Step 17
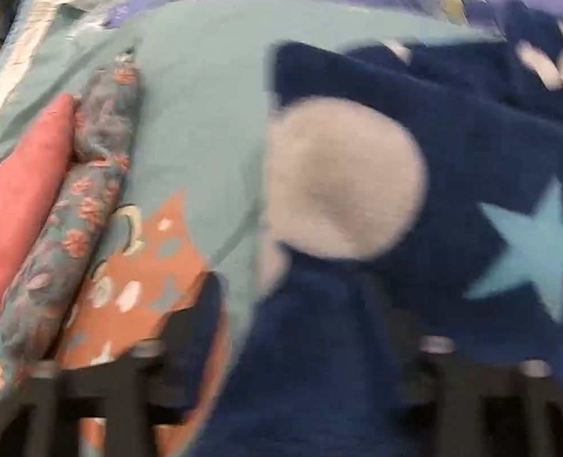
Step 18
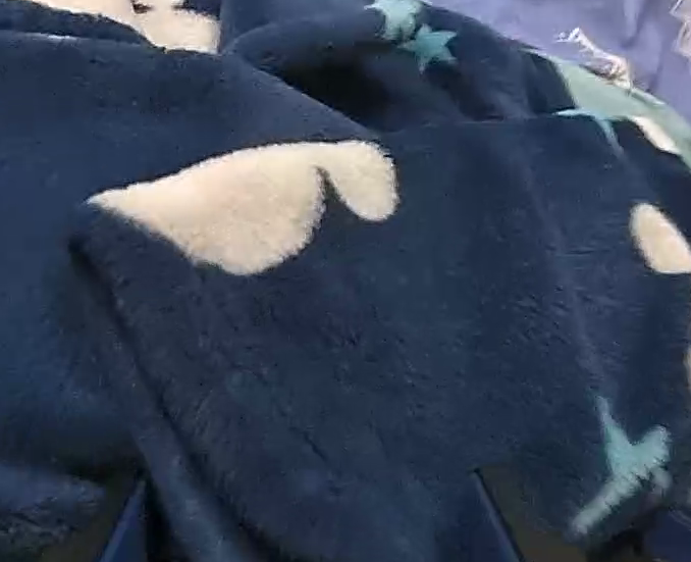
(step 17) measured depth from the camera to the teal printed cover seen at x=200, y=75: 247 millimeters.
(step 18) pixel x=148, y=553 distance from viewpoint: 98 millimeters.
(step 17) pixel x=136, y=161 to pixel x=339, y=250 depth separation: 118 millimeters.
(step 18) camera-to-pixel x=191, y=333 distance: 109 millimeters.
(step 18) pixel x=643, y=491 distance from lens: 145 millimeters.
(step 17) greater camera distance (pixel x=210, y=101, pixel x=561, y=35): Pixel x=210, y=101.
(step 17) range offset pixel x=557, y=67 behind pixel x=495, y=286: 28 millimeters.
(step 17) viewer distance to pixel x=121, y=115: 235 millimeters.
